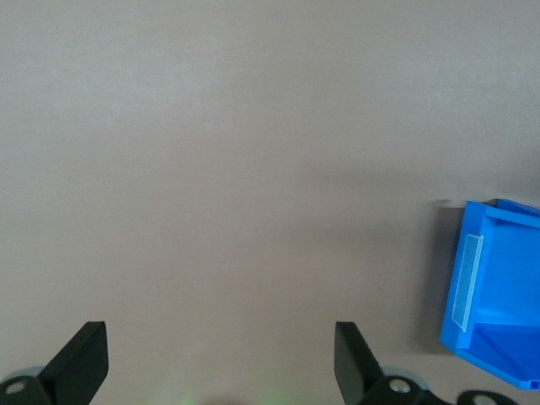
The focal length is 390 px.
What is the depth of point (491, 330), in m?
0.653
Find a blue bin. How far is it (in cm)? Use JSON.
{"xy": [504, 311], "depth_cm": 65.6}
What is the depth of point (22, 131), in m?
0.636
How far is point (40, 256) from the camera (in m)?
0.680
